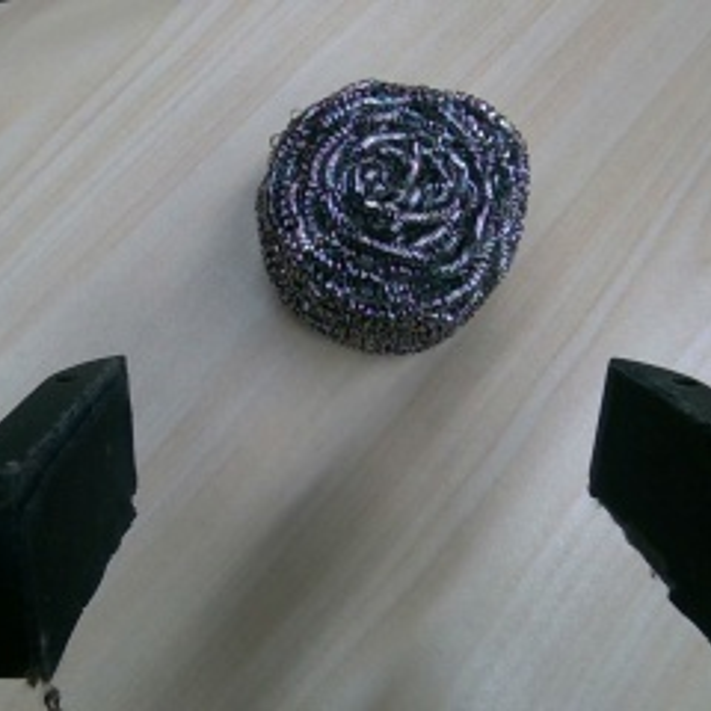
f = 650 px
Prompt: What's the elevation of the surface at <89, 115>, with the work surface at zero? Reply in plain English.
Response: Measured up from the work surface, the surface at <89, 115> is at 0.0 centimeters.

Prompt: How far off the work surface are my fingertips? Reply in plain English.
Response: The tool tip's height over the work surface is 4.4 centimeters.

